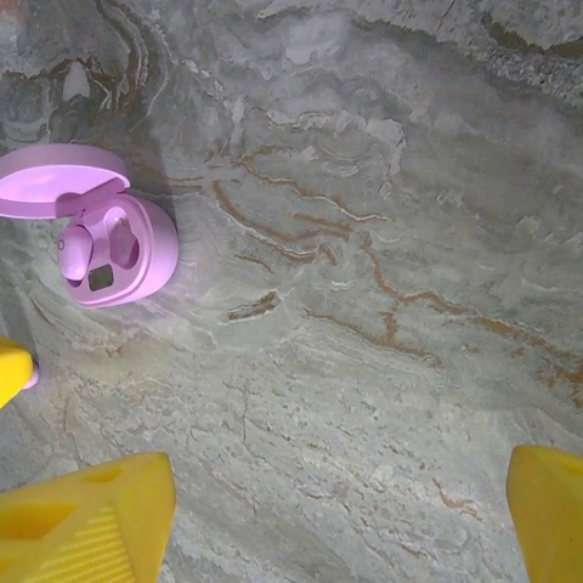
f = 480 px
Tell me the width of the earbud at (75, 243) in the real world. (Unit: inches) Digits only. 0.5
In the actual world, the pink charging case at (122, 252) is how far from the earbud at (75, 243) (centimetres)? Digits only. 2.1
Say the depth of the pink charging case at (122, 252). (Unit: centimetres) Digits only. 18.0
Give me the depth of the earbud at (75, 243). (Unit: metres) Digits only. 0.184
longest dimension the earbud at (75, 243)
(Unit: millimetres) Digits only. 22
